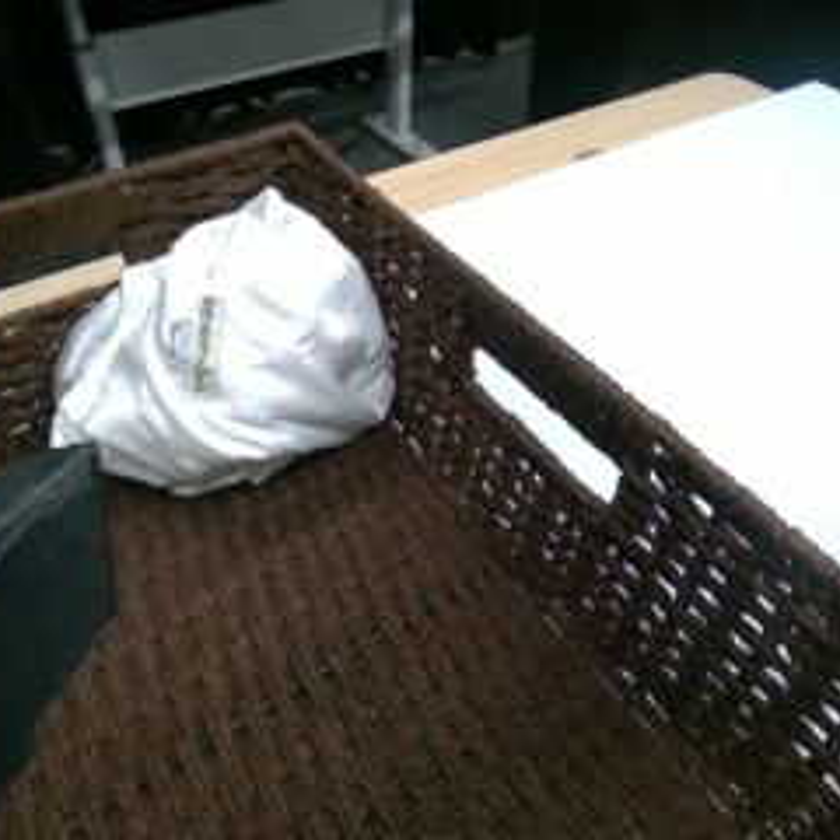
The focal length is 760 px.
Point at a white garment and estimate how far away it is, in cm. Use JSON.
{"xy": [225, 365], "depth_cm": 29.4}
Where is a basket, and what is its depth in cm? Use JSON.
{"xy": [432, 645], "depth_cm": 29.1}
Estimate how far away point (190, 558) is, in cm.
31.7
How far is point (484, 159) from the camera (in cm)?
61.3
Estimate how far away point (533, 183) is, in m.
0.553
